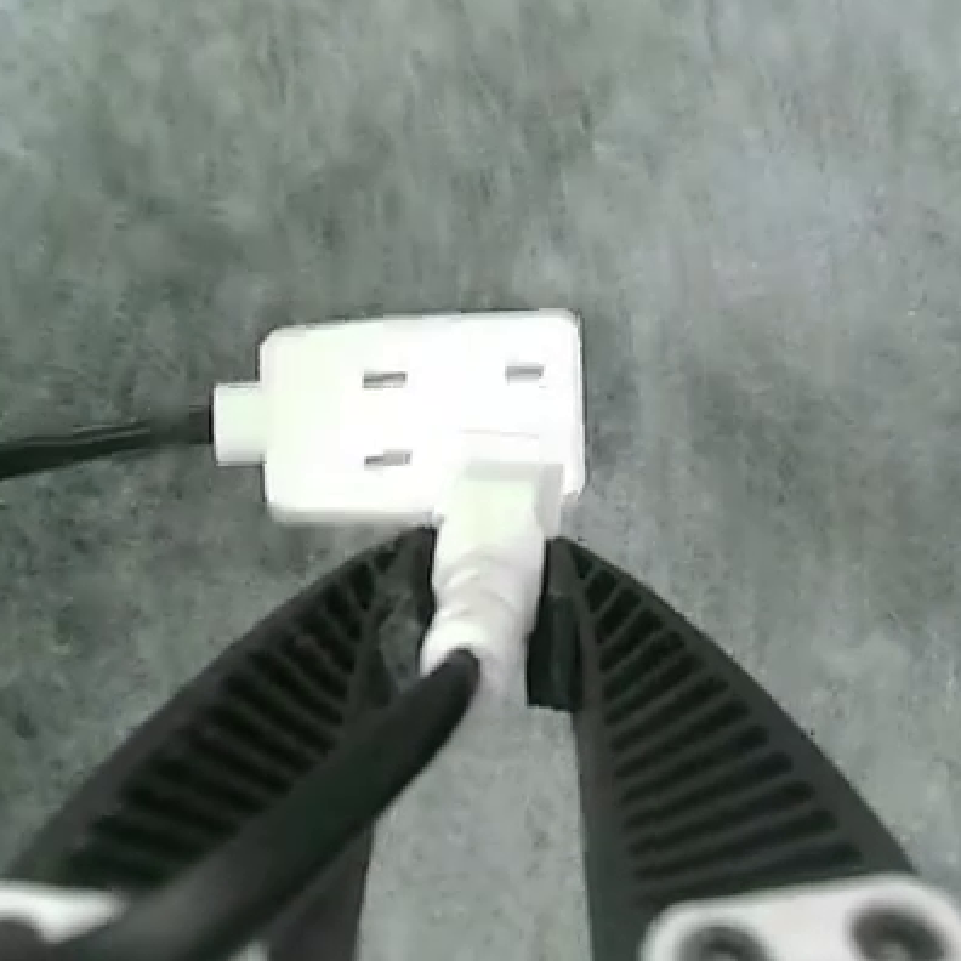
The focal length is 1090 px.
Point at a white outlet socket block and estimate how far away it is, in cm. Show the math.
Location: (362, 421)
Endpoints: (213, 427), (582, 412)
Span in pixels = √((582 − 213)² + (427 − 412)²) = 369 px
Physical span ≈ 5.5 cm
Distance = focal length × physical span ÷ span in pixels = 1090 × 5.5 ÷ 369 = 16.2 cm
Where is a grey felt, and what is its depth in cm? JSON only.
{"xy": [891, 117], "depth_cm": 18.7}
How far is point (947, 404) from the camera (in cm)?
19.1
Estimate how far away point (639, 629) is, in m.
0.116
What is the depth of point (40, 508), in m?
0.185
